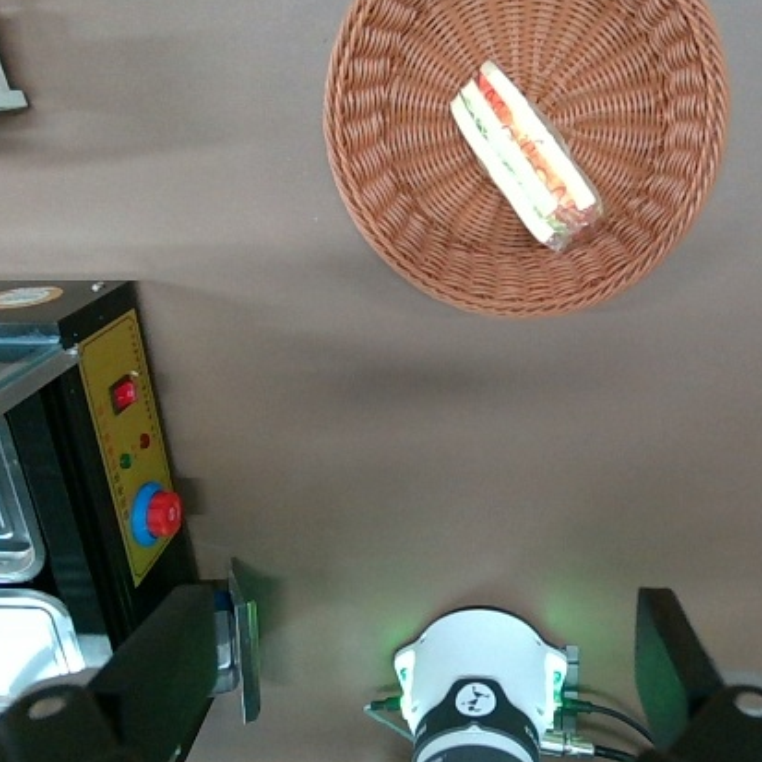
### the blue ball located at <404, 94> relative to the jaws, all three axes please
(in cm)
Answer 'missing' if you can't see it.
missing

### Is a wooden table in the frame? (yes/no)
no

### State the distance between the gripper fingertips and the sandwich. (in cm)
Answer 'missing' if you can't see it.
38.5

